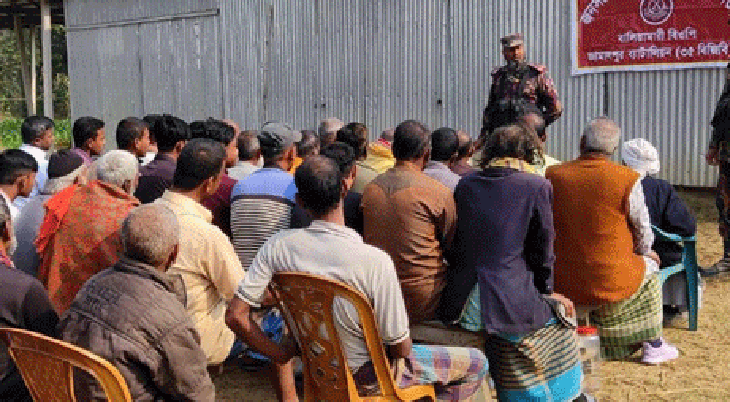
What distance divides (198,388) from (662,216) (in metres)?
4.00

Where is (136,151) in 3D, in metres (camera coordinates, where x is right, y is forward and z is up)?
(-1.55, 7.00, 0.34)

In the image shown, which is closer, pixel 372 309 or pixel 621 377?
pixel 372 309

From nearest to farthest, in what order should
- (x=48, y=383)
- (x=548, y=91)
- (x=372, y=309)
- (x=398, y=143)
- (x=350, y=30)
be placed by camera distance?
(x=48, y=383), (x=372, y=309), (x=398, y=143), (x=548, y=91), (x=350, y=30)

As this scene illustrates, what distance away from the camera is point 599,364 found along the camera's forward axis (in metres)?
5.86

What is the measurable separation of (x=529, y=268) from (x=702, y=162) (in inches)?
198

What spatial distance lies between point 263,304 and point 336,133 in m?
3.48

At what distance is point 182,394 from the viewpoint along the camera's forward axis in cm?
330

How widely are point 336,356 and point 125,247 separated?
101 cm

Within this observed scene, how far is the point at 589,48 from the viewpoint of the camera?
10302mm

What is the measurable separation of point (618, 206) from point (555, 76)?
5142 mm

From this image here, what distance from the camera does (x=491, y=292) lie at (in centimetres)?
494

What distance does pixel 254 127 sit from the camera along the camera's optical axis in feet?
46.2

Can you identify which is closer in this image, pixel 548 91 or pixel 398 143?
pixel 398 143

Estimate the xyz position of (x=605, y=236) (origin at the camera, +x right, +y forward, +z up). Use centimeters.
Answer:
(129, 570, -19)

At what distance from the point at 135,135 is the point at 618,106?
5120 millimetres

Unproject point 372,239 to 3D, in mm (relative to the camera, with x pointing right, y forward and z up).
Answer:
(37, 5094, -189)

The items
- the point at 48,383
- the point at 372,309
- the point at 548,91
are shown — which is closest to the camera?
the point at 48,383

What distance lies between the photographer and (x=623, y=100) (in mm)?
10095

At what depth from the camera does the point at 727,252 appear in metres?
8.24

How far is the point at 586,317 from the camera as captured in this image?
6053mm

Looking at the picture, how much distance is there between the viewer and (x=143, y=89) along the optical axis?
52.5 feet
